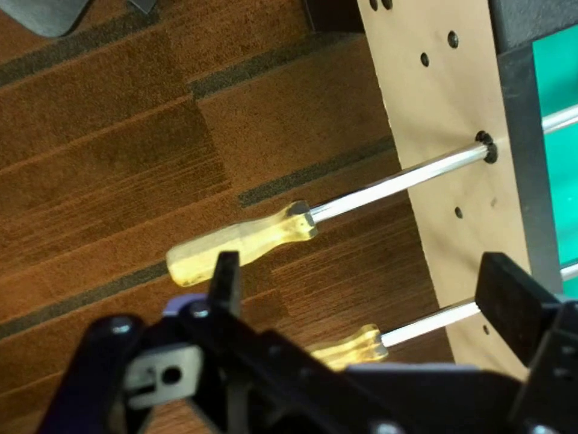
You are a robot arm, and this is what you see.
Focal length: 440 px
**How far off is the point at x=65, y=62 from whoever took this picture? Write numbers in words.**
One hundred four centimetres.

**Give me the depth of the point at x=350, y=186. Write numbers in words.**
One hundred twenty-six centimetres.

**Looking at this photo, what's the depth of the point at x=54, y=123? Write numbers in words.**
One hundred nine centimetres.

